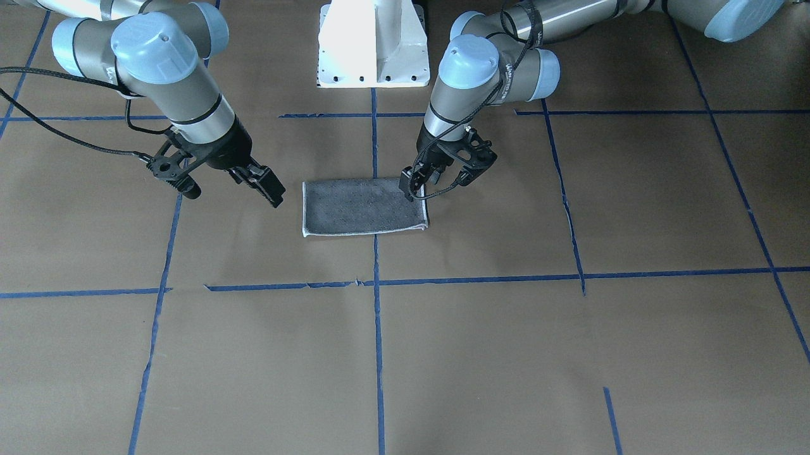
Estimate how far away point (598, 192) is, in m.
0.935
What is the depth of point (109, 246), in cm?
84.3
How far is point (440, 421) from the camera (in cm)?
74.0
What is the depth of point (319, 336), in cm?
78.8
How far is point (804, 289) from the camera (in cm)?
86.1
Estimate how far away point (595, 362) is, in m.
0.789
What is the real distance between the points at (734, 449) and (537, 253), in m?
0.462
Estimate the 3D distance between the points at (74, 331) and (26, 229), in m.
0.242
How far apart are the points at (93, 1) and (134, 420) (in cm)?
65.3
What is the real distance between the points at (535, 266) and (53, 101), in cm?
110.1
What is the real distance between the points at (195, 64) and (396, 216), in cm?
46.8
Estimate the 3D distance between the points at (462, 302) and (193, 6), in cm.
64.7
